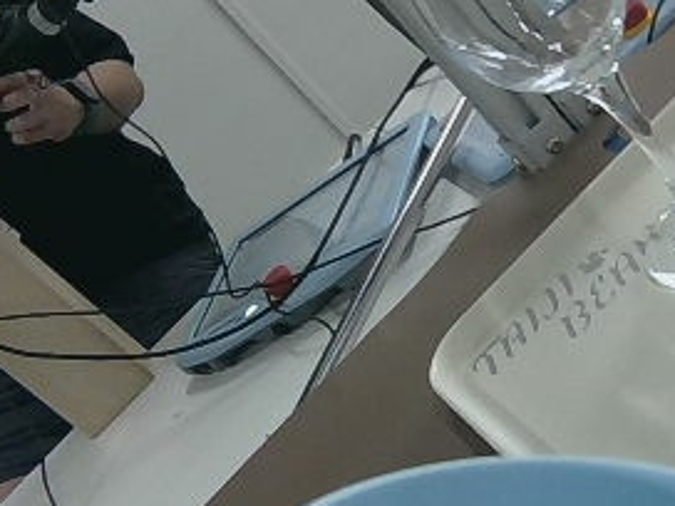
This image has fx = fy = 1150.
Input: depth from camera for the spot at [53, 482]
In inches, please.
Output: The spot at [53, 482] sits about 48.7 in away.
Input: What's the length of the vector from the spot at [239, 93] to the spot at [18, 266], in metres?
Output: I get 1.355 m.
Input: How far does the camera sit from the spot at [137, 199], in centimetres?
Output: Close to 152.0 cm.
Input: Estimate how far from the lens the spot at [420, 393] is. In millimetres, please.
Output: Approximately 566 mm.
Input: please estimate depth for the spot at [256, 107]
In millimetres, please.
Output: Depth: 2527 mm.
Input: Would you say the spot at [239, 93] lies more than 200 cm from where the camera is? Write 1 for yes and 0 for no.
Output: 1
